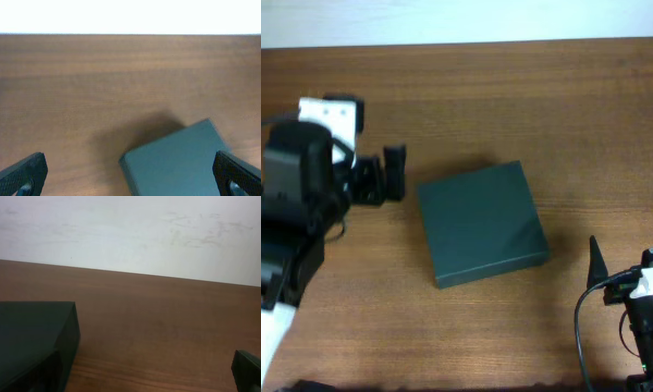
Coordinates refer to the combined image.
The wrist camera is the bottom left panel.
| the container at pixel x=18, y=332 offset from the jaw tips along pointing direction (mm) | 110 |
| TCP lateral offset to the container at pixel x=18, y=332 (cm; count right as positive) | -16.5 |
